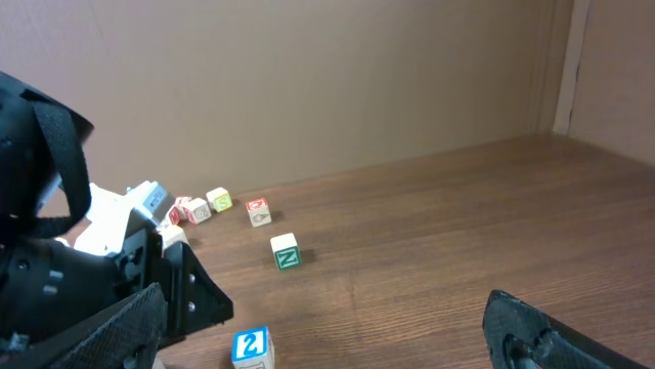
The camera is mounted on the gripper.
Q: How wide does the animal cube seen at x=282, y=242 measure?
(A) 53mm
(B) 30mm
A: B
